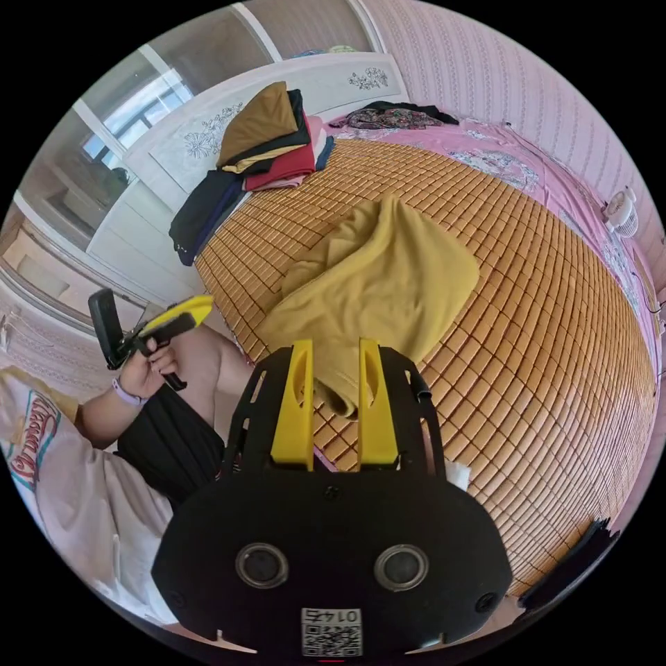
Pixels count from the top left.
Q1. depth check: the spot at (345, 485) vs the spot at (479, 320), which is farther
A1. the spot at (479, 320)

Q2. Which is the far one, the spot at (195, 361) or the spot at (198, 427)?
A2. the spot at (195, 361)

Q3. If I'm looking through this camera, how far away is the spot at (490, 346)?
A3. approximately 6.4 inches

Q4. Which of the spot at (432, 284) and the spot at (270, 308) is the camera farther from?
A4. the spot at (270, 308)

